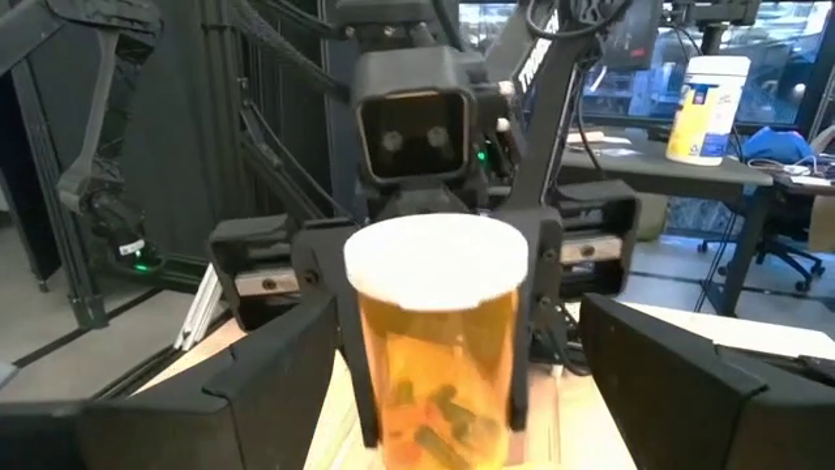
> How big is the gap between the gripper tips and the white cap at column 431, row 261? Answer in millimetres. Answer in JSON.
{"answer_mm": 18}
